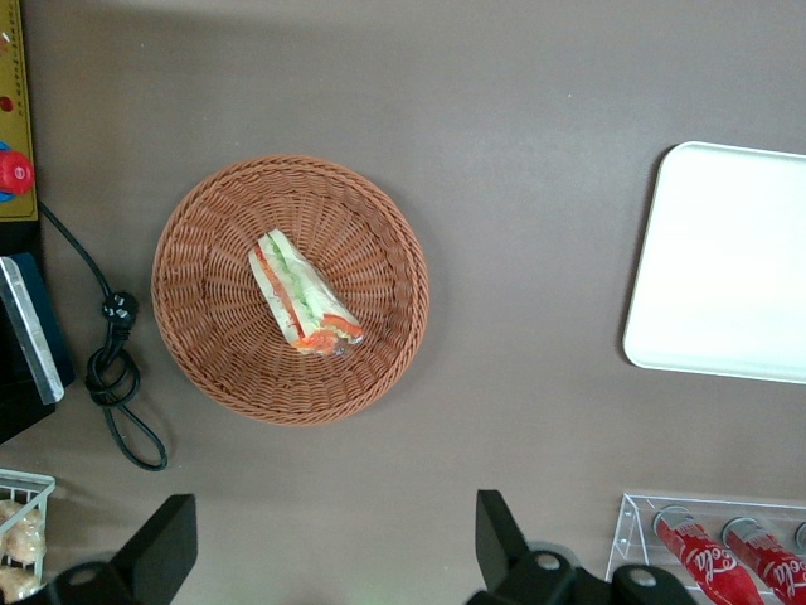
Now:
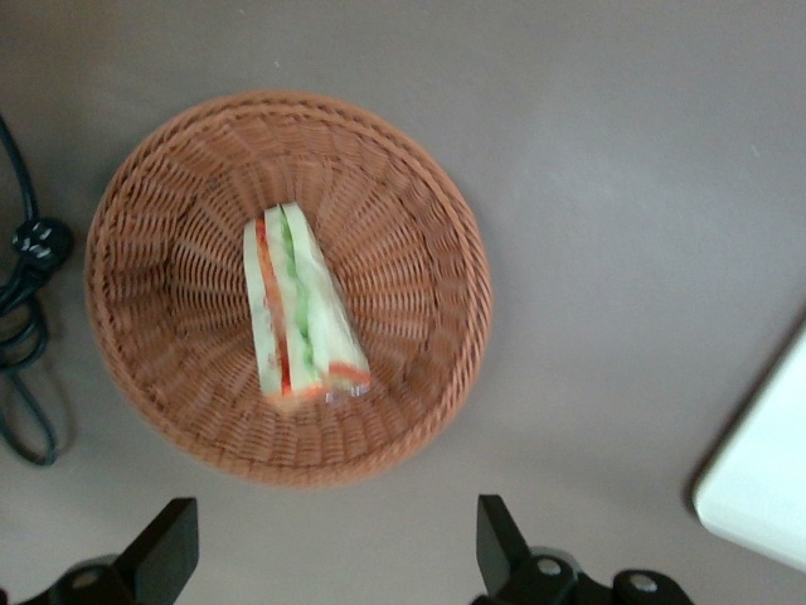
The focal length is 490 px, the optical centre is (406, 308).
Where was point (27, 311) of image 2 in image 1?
[121, 361]
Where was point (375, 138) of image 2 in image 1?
[312, 169]
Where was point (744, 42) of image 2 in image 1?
[532, 31]
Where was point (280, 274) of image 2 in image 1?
[278, 273]
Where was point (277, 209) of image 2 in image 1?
[265, 236]
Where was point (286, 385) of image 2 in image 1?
[301, 335]
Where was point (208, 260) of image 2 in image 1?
[230, 286]
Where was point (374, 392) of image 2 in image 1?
[370, 341]
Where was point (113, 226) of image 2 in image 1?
[165, 279]
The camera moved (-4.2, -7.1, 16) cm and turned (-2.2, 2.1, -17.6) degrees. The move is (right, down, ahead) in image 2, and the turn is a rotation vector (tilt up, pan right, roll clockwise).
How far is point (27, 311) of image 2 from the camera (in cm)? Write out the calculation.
Same point in image 1: (121, 361)
Lens distortion: small
With the camera's turn undone = (121, 361) rotated by (2.2, -2.1, 17.6) degrees = (97, 250)
Shift in x = 97 - 27 = 70 px
Pixels from centre = 97 - 406 = -309 px
Depth = (focal length * move right - pixels from centre * move ahead) / shift = (490 * (-4.2) - (-309) * 16) / 70 = (-2058 - (-4944)) / 70 = 2886 / 70 = 41.2 cm
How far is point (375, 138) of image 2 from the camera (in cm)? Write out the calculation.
Same point in image 1: (312, 169)
Lens distortion: small
With the camera's turn undone = (312, 169) rotated by (2.2, -2.1, 17.6) degrees = (343, 123)
Shift in x = 343 - 375 = -32 px
Pixels from centre = 343 - 406 = -63 px
Depth = (focal length * move right - pixels from centre * move ahead) / shift = (490 * (-4.2) - (-63) * 16) / (-32) = (-2058 - (-1008)) / (-32) = -1050 / (-32) = 32.8 cm
